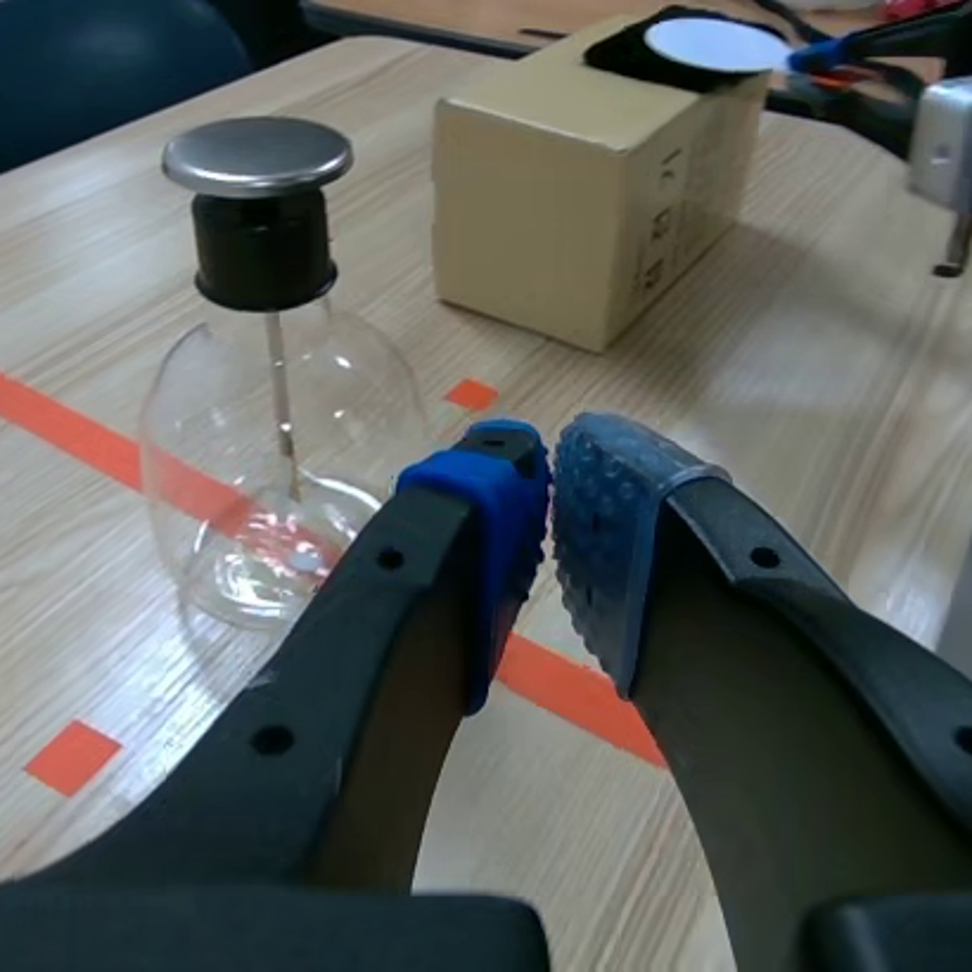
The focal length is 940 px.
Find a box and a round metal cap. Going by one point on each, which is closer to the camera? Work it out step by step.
Box: at (593, 190), depth ≈ 39.9 cm
Round metal cap: at (259, 155), depth ≈ 24.2 cm
Compare the depths: 24.2 < 39.9
Closer to the camera: round metal cap
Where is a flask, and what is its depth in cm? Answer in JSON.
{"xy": [283, 477], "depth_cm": 27.9}
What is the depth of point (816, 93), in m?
0.429
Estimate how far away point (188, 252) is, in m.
0.518
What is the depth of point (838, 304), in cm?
47.9
